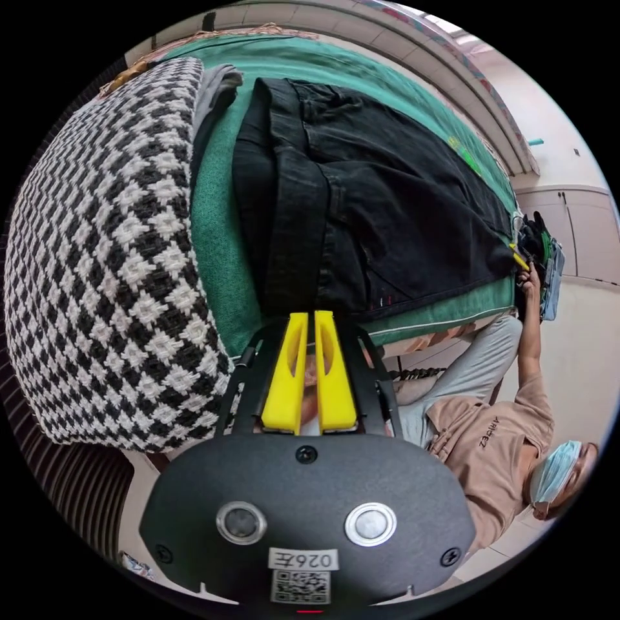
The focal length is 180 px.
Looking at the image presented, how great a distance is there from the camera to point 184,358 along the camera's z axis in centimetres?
13.4

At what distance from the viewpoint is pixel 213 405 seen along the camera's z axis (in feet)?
0.53

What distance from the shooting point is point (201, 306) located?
0.15 meters

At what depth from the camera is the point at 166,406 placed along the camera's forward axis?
0.13 meters

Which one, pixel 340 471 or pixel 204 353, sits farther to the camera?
pixel 204 353

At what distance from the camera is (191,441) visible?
0.16 m

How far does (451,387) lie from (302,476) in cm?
88.3

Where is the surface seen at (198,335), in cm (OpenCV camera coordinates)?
(-10.5, 1.8, 14.9)

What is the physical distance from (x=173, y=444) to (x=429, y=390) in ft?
2.95

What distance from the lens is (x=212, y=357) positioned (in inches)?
6.44

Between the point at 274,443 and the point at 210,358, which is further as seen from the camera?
the point at 210,358

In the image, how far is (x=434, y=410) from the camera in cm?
50.7

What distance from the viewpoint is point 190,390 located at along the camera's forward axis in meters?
0.14

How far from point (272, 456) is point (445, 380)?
2.998 ft

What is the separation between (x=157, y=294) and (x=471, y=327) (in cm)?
85.7

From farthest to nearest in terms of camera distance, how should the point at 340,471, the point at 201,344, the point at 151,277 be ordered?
1. the point at 201,344
2. the point at 151,277
3. the point at 340,471

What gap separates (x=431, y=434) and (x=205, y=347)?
27.75 inches

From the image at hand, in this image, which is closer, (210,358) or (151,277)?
(151,277)

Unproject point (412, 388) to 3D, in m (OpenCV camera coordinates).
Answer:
(0.432, 0.312, 0.673)

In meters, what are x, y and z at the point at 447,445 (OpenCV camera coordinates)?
(0.430, 0.411, 0.383)

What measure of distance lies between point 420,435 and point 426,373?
1.174 feet

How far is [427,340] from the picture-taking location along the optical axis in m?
0.43

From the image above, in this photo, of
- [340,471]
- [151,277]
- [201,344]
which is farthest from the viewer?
[201,344]
